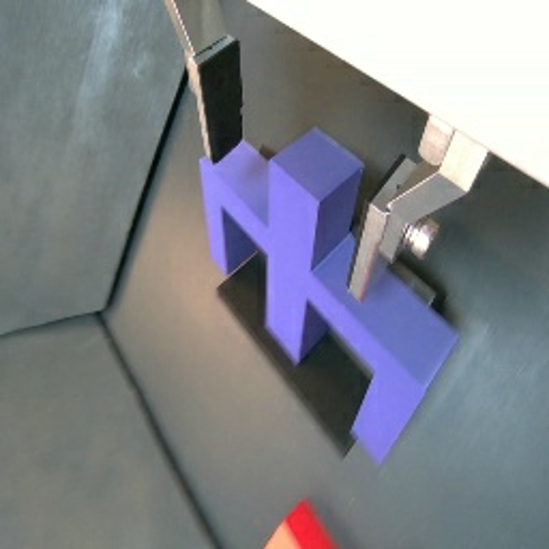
**Compute the norm of the vector from pixel 344,492 to pixel 114,245. In centimetres, please. Digits only.**
28.2

**what depth is pixel 88,52 at
In centimetres, please. Digits only.**
30.1

**What's the range from the camera to pixel 344,492? In centimetres, please. Digits only.**
22.5

